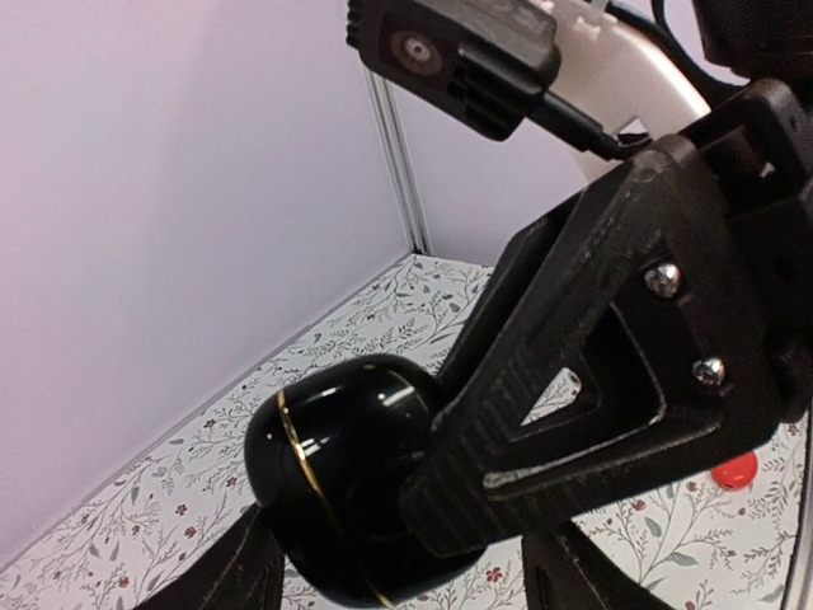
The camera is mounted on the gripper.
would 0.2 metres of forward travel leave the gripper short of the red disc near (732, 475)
No

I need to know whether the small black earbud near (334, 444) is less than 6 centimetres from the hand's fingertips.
Yes

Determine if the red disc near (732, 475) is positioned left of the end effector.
No

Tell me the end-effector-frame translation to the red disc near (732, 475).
0.299 metres right; 0.184 metres down; 0.135 metres forward

